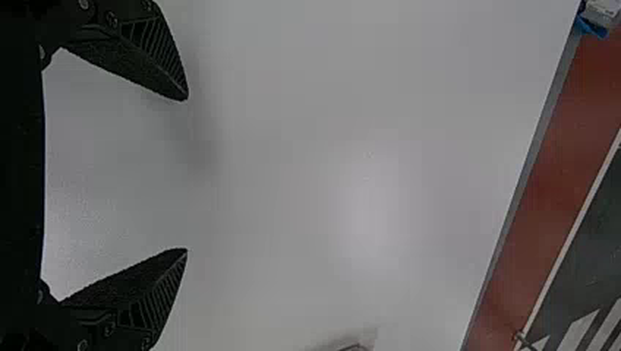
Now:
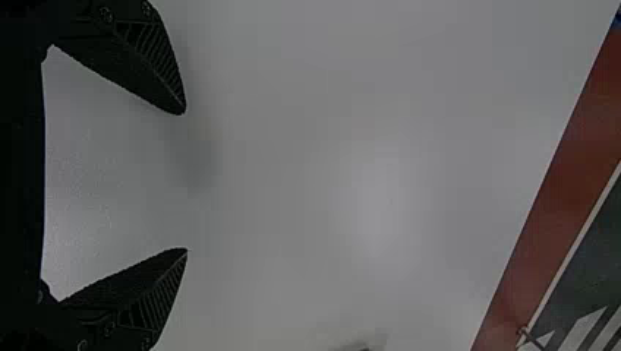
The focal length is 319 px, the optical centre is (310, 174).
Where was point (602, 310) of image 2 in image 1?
[595, 313]
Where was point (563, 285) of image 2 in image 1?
[556, 287]
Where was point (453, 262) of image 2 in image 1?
[436, 261]
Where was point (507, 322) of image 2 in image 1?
[501, 327]
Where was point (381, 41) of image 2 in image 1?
[350, 45]
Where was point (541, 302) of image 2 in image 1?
[536, 304]
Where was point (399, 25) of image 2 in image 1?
[366, 29]
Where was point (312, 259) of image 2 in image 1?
[293, 261]
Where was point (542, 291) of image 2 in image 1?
[536, 293]
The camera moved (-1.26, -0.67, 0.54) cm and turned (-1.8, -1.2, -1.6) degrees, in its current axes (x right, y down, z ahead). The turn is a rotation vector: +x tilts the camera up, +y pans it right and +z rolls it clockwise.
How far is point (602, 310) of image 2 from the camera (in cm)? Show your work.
Match in image 1: (595, 313)
Lens distortion: small
With the camera's turn undone = (595, 313) rotated by (1.8, 1.2, 1.6) degrees = (599, 312)
Disparity in x = 599 − 602 = -3 px, too small to triangulate
Depth by eye ≈ 349.7 cm
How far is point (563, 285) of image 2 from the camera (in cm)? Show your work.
Match in image 1: (556, 287)
Lens distortion: small
With the camera's turn undone = (556, 287) rotated by (1.8, 1.2, 1.6) degrees = (561, 285)
Disparity in x = 561 − 563 = -2 px, too small to triangulate
Depth by eye ≈ 274.1 cm
